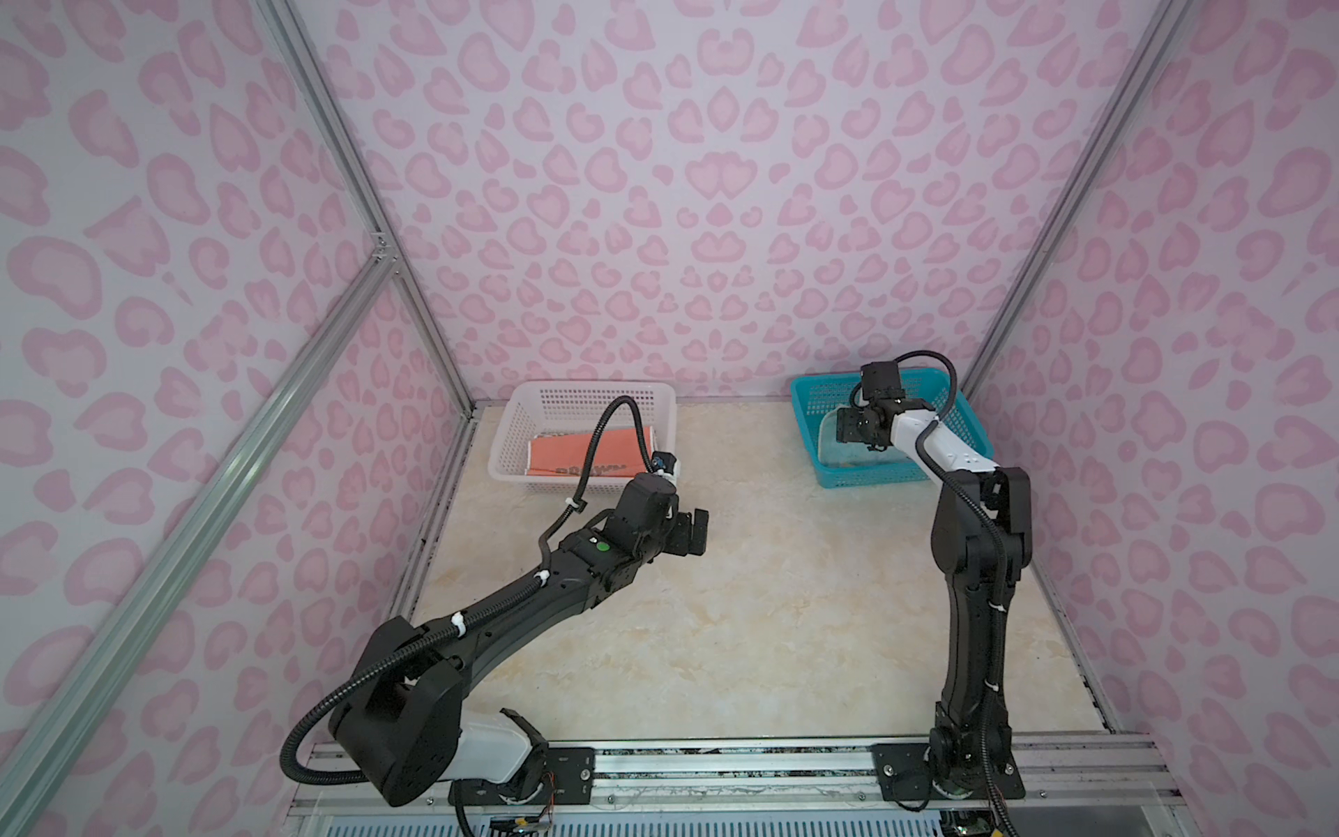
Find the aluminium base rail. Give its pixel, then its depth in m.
(1066, 784), 0.743 m
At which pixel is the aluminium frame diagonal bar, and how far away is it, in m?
(379, 264), 0.904 m
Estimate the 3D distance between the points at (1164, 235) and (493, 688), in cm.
121.3
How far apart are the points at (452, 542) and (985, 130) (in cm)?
117.5
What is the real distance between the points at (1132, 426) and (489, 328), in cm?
117.5
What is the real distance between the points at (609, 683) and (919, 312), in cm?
93.7
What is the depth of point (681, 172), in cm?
88.9
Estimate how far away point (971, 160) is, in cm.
86.6
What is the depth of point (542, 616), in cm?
51.9
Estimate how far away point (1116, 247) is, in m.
0.830
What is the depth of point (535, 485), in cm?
101.4
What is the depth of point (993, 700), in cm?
63.6
